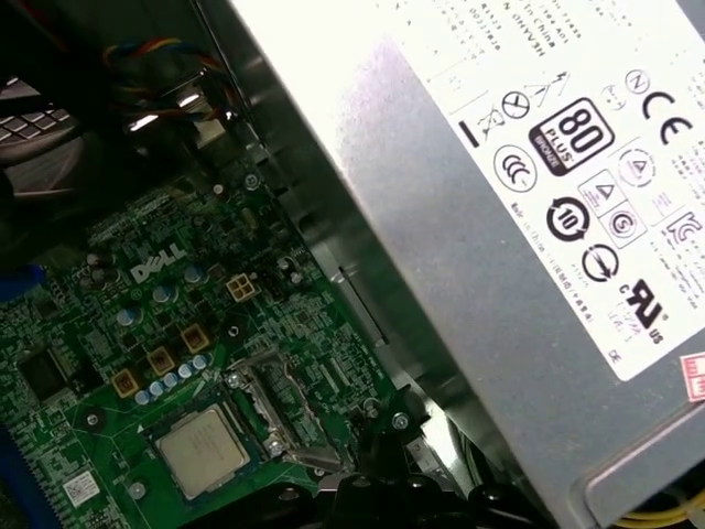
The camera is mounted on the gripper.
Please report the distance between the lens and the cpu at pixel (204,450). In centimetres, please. Around 19.3 cm
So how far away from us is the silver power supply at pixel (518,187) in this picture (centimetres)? Around 6.7 cm
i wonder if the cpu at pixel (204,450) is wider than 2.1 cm Yes
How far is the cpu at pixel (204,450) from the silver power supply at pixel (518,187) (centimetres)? Around 18.1 cm
